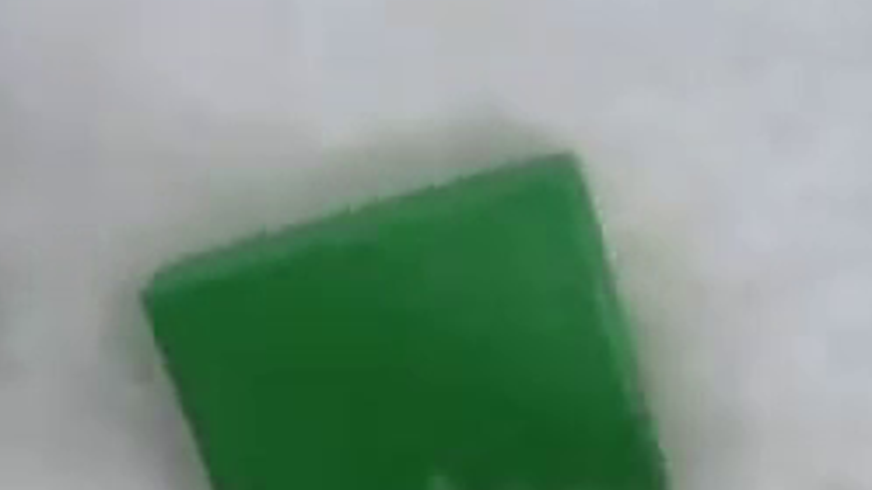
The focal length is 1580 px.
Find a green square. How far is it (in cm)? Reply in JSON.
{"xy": [414, 400], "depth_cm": 12.8}
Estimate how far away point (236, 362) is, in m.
0.127
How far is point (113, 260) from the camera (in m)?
0.132
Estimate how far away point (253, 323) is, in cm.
12.6
